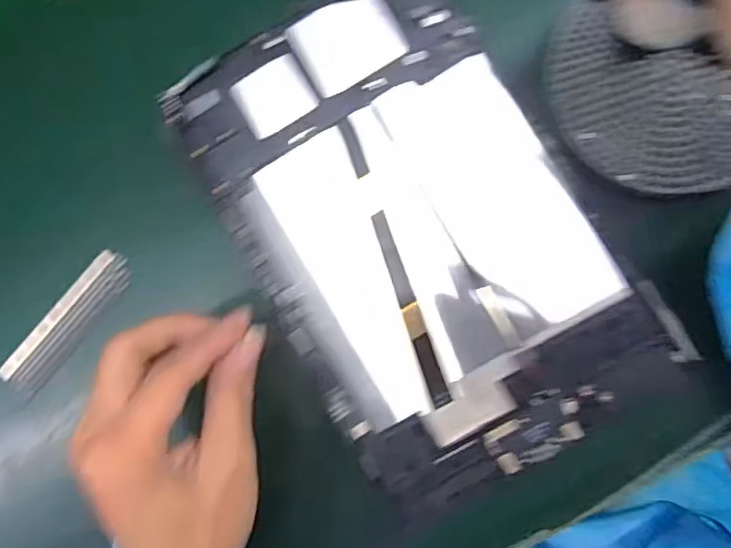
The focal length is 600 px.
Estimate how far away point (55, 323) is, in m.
0.324
